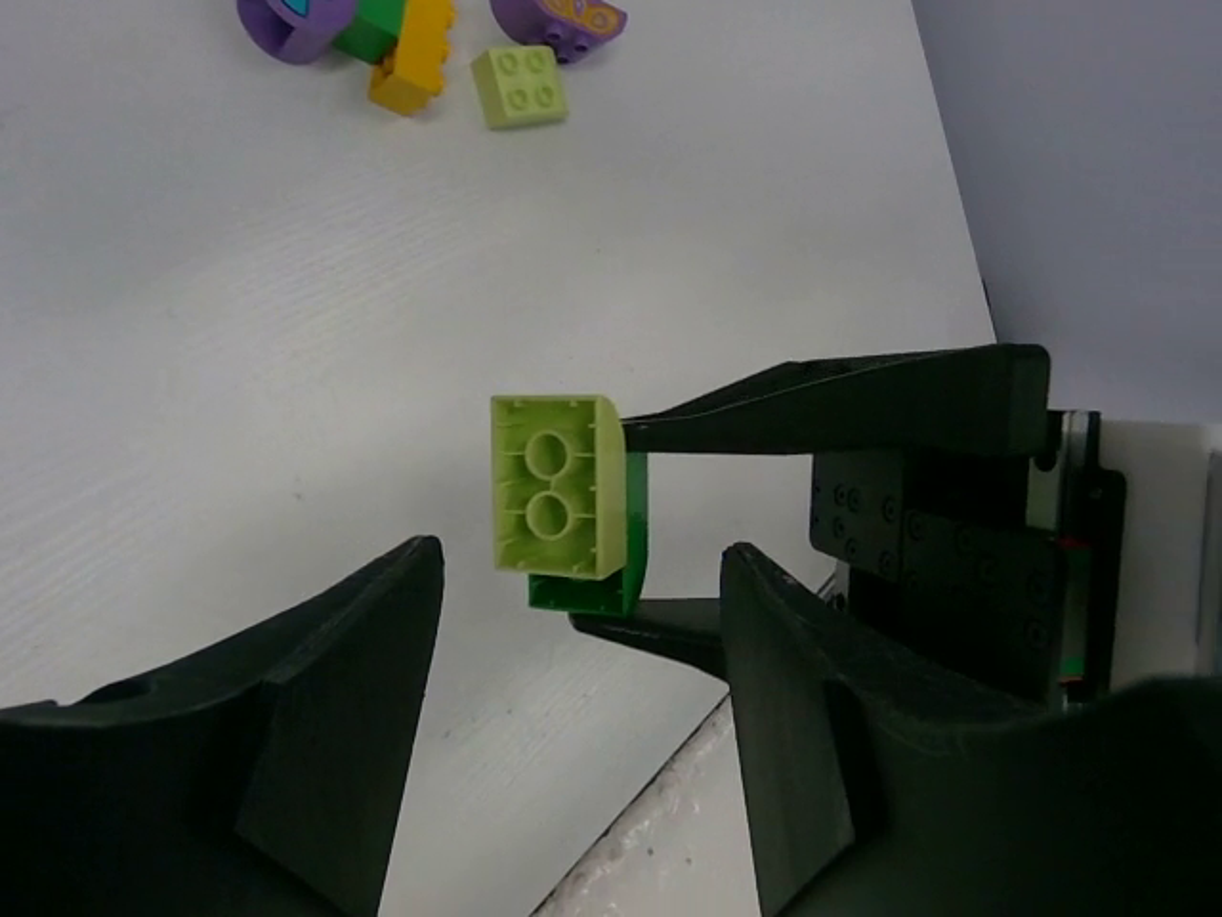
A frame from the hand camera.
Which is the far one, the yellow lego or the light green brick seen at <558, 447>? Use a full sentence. Comparing the light green brick seen at <558, 447> and the yellow lego, the more distant object is the yellow lego.
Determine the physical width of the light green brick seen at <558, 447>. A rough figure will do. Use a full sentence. The real-world width of the light green brick seen at <558, 447> is close to 4 cm.
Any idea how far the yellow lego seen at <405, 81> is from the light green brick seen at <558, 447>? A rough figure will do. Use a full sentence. Between the yellow lego seen at <405, 81> and the light green brick seen at <558, 447>, the distance is 21 cm.
